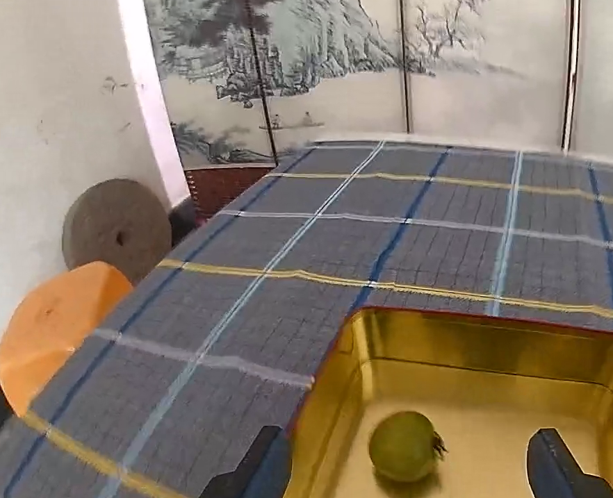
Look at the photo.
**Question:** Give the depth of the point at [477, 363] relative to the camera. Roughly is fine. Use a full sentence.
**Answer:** The point at [477, 363] has a depth from the camera of 10 inches.

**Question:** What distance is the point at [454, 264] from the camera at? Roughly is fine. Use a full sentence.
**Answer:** The point at [454, 264] is at a depth of 14 inches.

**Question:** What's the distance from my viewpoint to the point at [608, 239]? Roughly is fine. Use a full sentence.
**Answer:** The estimated depth of the point at [608, 239] from the camera is 13 inches.

